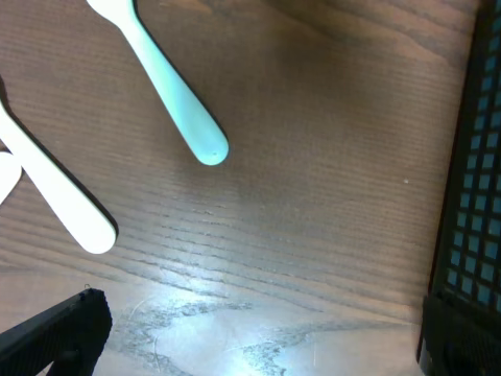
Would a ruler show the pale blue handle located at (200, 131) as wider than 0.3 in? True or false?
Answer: true
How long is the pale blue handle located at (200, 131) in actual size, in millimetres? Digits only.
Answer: 102
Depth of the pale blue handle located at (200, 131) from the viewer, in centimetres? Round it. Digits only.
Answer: 21
